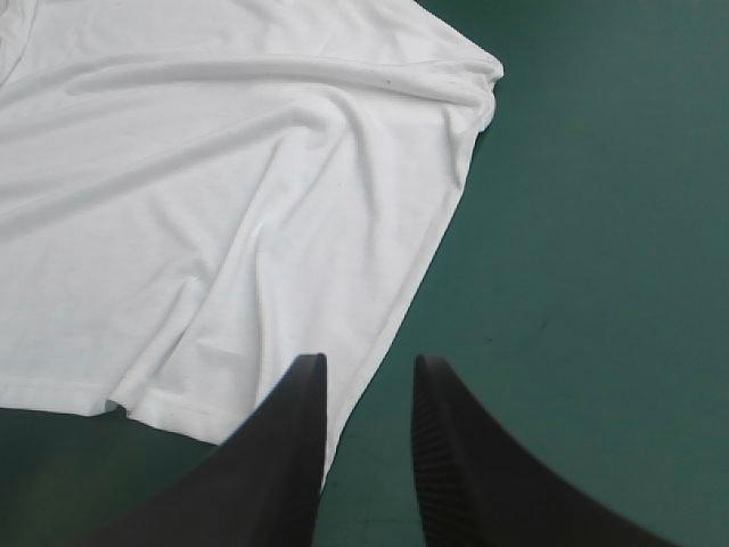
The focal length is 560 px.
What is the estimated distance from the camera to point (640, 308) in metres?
0.352

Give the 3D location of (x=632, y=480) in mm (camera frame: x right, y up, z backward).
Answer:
(143, -124, -301)

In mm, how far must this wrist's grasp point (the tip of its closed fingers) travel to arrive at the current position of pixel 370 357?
228

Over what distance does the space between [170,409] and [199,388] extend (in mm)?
21

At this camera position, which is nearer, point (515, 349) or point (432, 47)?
point (515, 349)

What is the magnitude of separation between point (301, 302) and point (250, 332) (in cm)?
3.8

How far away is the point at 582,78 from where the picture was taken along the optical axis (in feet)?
1.519

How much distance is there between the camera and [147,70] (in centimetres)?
49.7

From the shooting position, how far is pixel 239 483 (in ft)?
0.238

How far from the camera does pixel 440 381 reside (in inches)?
4.11

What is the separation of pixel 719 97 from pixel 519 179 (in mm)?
175

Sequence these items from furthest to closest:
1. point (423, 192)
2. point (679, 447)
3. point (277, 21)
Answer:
point (277, 21) > point (423, 192) > point (679, 447)

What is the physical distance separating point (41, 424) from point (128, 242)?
0.437ft

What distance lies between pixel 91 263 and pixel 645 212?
15.40 inches

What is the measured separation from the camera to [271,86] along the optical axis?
0.483 m

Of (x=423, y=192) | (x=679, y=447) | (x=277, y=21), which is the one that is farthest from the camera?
(x=277, y=21)

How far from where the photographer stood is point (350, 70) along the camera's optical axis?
0.471 metres

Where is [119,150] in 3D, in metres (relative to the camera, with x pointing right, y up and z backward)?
(-0.197, 0.078, -0.458)

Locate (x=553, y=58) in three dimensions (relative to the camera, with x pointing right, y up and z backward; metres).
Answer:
(0.160, 0.159, -0.479)

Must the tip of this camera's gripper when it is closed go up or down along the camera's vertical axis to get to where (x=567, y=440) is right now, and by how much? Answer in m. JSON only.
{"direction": "down", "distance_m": 0.075}

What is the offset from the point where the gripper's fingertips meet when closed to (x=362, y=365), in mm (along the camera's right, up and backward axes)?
(-2, -40, -223)

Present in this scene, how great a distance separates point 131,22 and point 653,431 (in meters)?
0.550

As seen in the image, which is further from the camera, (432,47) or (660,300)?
(432,47)

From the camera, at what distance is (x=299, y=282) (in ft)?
1.249

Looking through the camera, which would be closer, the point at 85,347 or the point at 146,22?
the point at 85,347

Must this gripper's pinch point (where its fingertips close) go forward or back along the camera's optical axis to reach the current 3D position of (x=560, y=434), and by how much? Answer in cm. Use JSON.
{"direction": "forward", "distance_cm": 19.4}

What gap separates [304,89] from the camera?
0.477 m
